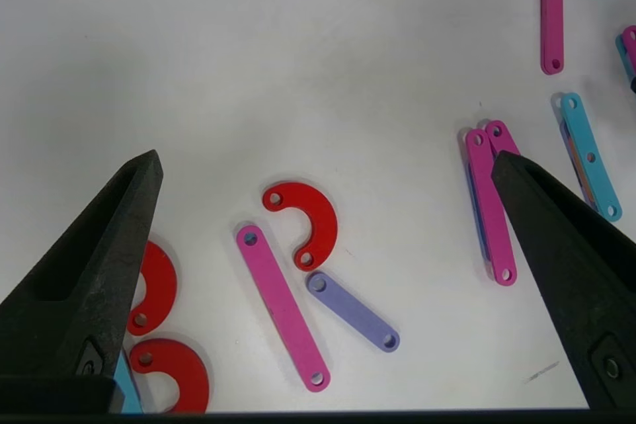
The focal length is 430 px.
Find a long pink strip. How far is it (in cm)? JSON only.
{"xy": [478, 148], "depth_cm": 34.9}
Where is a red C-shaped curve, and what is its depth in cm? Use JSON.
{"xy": [288, 194], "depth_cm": 32.1}
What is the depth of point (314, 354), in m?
0.31
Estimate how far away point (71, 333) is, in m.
0.07
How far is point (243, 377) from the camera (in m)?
0.31
